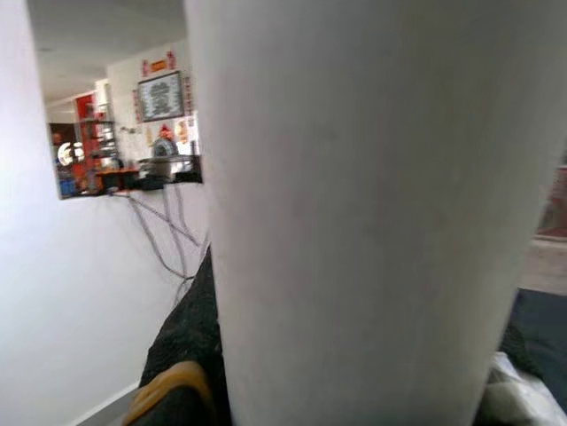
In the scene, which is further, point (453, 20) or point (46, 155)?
point (46, 155)

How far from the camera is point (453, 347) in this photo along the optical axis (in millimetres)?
54

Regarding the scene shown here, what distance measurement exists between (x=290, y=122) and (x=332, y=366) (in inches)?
1.41

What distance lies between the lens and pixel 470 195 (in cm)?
4.4

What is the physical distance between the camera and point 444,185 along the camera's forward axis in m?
0.043

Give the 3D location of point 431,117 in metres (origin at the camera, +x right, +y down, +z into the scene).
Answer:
(0.016, -0.011, 0.040)

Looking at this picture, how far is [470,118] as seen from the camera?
41 mm

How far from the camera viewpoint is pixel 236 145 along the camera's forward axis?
1.91 inches

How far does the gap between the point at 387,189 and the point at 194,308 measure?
4.5cm

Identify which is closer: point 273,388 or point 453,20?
point 453,20

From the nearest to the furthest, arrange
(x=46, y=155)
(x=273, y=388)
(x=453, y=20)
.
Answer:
(x=453, y=20) < (x=273, y=388) < (x=46, y=155)

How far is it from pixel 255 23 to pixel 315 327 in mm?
40

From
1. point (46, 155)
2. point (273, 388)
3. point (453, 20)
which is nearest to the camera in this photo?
point (453, 20)

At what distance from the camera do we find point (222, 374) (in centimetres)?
6.5

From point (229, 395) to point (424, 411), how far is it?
1.32 inches

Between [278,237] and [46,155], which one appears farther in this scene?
[46,155]

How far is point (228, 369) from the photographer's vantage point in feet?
0.210

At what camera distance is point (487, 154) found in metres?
0.043

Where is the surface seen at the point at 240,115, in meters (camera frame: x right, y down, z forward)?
(-0.006, -0.013, 0.047)

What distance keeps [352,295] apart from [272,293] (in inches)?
0.45

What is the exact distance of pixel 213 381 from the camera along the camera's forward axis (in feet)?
0.210

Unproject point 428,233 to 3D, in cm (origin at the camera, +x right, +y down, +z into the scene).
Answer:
(1.8, 0.3, 4.6)
